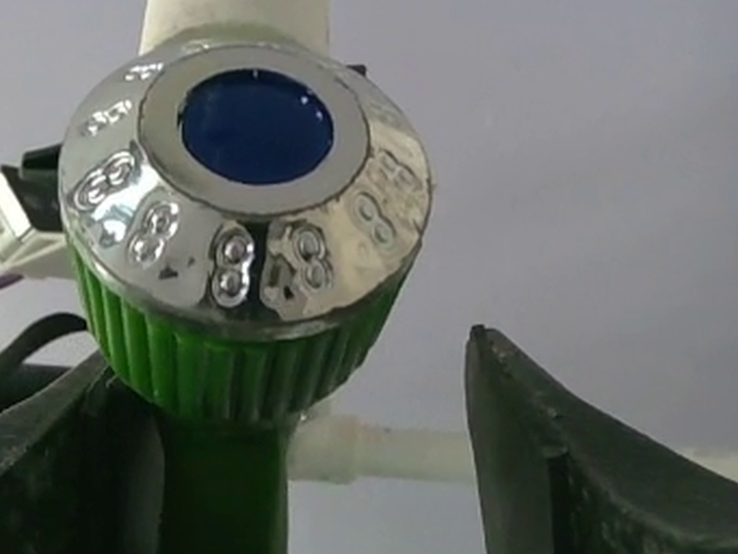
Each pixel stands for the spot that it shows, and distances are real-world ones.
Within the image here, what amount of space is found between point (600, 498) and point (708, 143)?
693 millimetres

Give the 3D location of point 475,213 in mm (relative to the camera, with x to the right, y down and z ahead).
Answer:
(86, -52, 691)

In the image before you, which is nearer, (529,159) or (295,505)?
(295,505)

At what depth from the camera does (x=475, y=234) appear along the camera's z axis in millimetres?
687

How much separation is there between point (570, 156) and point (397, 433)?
15.01 inches

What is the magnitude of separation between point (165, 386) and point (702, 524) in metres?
0.059

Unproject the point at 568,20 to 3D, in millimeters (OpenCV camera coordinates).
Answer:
(173, -223, 731)

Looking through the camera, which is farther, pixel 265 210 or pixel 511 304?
pixel 511 304

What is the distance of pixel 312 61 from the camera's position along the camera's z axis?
0.101 meters

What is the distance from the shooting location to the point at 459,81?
0.716 metres

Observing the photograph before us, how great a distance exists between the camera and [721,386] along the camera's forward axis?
661 millimetres

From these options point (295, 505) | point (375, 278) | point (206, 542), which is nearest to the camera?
point (375, 278)

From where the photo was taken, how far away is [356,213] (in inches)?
3.71

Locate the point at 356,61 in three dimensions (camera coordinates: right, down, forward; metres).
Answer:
(-0.011, -0.184, 0.720)

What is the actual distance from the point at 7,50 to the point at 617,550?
759 millimetres

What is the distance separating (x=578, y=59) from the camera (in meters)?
0.723

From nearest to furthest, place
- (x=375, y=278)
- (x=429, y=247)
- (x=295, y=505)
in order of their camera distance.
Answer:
(x=375, y=278) → (x=295, y=505) → (x=429, y=247)

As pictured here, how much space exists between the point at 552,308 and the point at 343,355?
59.3 centimetres

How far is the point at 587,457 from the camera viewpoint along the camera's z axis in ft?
0.290

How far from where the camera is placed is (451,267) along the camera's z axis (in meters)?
0.681

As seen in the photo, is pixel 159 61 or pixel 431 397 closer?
pixel 159 61

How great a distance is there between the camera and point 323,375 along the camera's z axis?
0.100 m
